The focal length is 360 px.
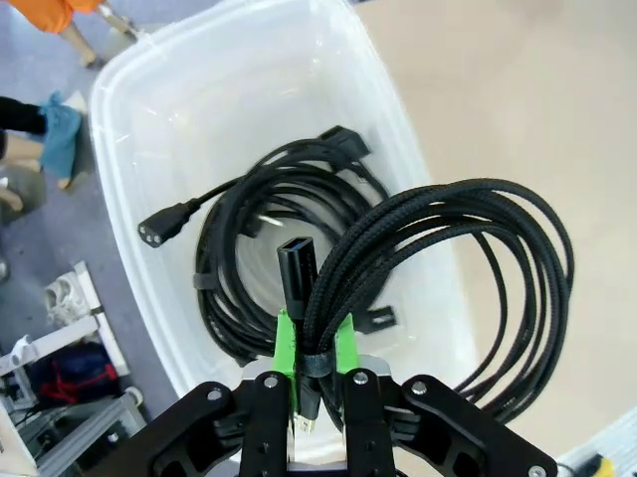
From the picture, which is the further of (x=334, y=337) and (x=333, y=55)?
(x=333, y=55)

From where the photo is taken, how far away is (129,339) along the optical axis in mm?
1289

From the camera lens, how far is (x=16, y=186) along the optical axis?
128.0 centimetres

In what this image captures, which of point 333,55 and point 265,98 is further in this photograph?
point 265,98

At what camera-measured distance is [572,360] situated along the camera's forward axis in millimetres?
334

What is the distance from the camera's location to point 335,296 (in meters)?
0.138

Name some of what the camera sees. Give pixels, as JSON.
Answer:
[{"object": "clear plastic bin", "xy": [150, 130]}]

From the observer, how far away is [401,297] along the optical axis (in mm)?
325

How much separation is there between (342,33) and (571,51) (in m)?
0.306

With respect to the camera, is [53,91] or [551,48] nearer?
[551,48]

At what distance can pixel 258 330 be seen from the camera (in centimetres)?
27.4

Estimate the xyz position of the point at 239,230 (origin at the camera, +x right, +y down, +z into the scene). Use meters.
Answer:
(-0.060, -0.011, 0.273)

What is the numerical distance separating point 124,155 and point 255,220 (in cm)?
11.8

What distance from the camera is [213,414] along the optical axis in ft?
0.306

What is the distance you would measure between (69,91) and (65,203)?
1.674ft

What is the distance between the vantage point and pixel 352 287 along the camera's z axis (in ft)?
0.467

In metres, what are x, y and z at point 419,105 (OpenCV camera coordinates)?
(0.100, -0.136, 0.325)

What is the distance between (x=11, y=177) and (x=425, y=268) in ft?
6.244
